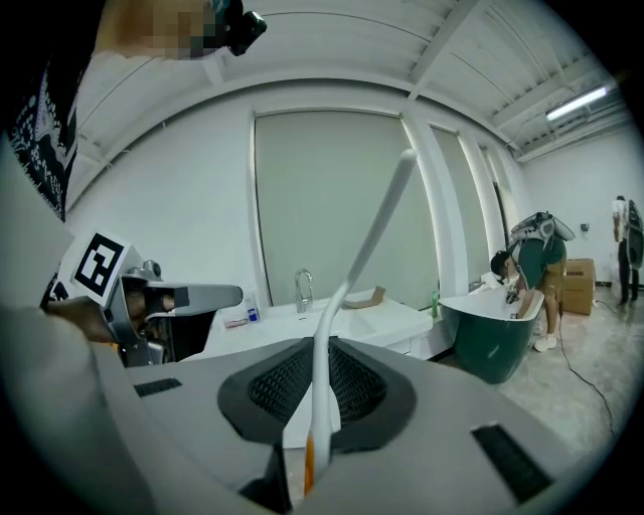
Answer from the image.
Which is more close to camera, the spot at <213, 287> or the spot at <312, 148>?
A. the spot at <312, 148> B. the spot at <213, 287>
B
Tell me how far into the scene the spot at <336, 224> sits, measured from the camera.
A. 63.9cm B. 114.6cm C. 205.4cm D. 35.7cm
B
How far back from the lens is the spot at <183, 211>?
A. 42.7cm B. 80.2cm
B
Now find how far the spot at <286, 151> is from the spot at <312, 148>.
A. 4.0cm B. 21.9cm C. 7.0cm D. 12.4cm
B
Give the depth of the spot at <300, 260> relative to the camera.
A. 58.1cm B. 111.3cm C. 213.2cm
B
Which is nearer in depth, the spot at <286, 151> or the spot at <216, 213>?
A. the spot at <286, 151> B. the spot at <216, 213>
B
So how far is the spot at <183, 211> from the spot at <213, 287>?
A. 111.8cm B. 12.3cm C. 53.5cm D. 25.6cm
A
